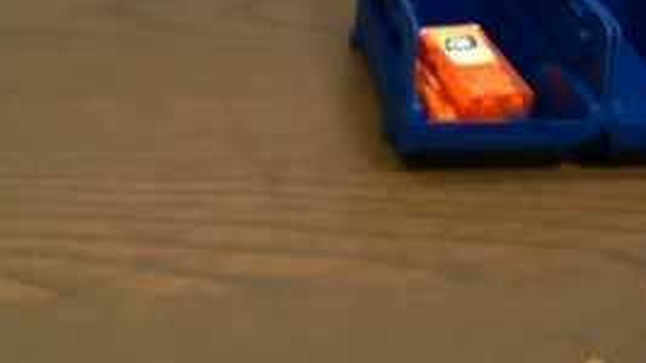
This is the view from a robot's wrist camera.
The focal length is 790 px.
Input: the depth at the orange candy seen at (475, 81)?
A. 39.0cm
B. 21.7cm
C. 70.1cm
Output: A
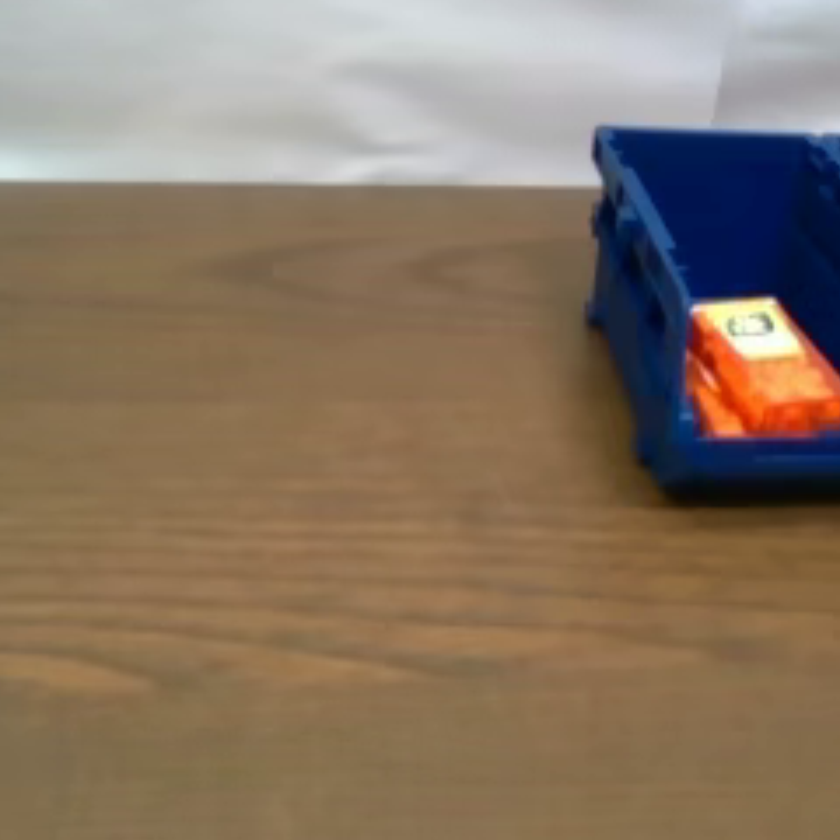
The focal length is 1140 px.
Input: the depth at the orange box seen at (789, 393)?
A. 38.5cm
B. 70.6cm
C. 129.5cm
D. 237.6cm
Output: A
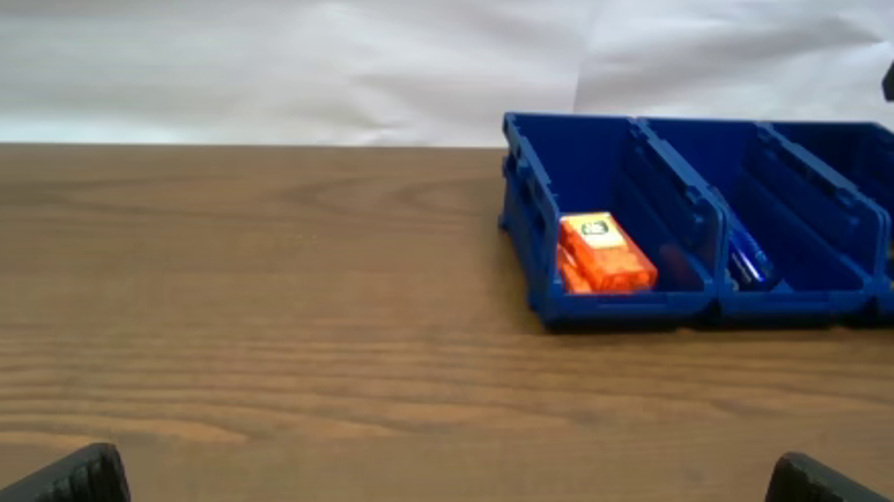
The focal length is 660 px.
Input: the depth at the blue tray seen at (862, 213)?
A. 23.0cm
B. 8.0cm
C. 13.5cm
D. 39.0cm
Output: D
